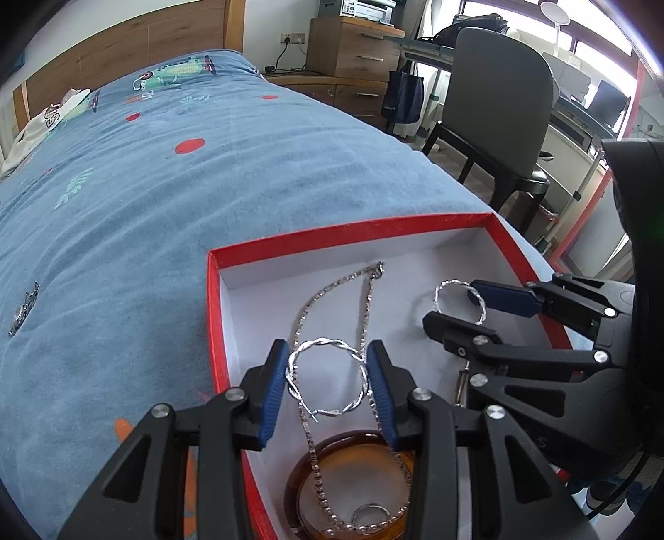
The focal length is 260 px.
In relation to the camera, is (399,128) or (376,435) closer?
(376,435)

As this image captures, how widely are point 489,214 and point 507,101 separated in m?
0.719

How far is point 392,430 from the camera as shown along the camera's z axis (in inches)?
2.64

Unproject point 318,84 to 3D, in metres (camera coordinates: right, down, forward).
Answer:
(-0.060, -1.119, 1.149)

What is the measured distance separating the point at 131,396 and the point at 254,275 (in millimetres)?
105

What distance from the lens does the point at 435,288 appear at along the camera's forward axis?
167 mm

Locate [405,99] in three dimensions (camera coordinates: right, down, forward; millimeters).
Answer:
(449, -1058, 1171)

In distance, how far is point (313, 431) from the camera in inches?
4.28

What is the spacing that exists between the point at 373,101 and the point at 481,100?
102.1cm

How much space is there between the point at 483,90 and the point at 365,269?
2.787 feet

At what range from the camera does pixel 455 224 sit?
16.7 centimetres

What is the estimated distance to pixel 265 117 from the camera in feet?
1.146

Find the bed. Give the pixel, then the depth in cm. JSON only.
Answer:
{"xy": [124, 249], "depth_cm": 15.7}

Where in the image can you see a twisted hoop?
(327, 380)

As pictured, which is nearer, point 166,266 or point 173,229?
point 166,266

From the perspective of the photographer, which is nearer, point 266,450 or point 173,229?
point 266,450

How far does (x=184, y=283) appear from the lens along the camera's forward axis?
14.8 cm

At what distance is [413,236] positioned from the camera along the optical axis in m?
0.166

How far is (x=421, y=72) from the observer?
3.750 ft
